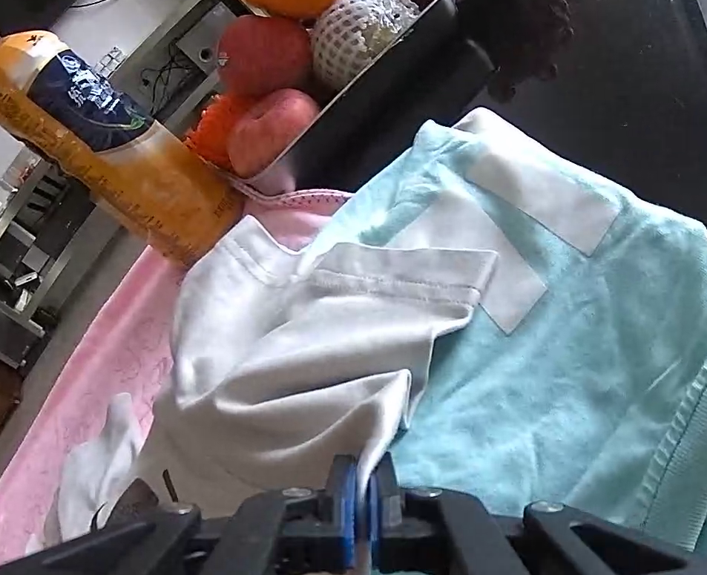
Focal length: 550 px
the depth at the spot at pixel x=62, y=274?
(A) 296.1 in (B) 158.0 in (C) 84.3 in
(C) 84.3 in

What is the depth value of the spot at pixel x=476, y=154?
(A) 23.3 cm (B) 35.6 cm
(A) 23.3 cm

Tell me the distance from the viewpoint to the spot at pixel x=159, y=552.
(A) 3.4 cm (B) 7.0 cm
(B) 7.0 cm

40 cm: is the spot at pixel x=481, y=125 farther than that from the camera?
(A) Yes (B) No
(B) No

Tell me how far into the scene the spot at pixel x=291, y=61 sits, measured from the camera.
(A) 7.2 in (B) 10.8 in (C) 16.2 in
(C) 16.2 in

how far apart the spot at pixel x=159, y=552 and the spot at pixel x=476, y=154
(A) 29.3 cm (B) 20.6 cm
(B) 20.6 cm

